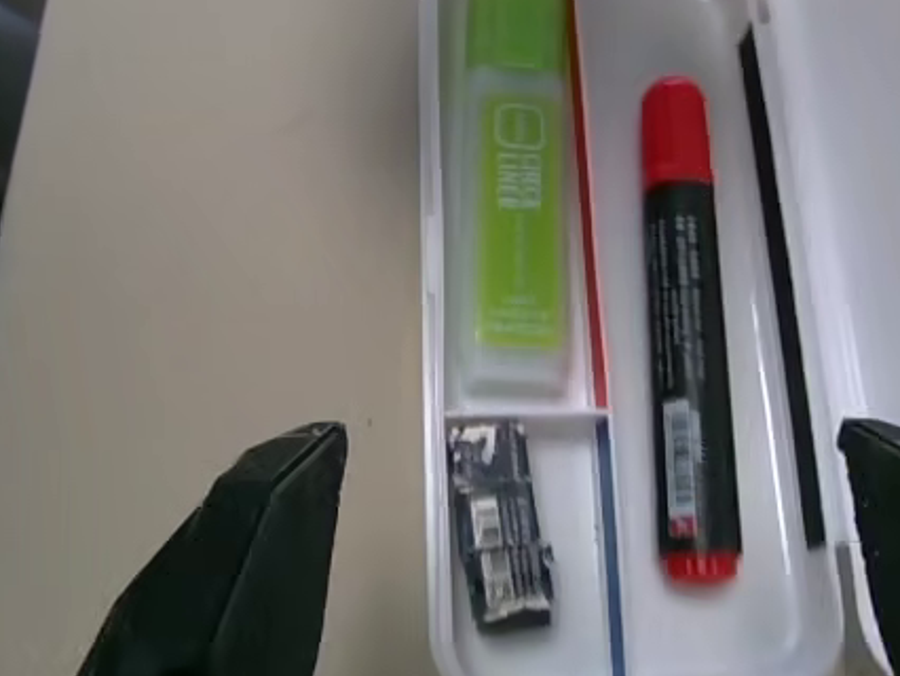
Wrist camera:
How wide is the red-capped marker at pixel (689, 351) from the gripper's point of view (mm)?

approximately 16 mm

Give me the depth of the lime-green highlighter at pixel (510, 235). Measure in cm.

approximately 19.2 cm

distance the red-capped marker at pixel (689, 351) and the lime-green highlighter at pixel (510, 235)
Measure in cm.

approximately 4.9 cm

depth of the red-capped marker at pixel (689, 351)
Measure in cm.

approximately 18.8 cm

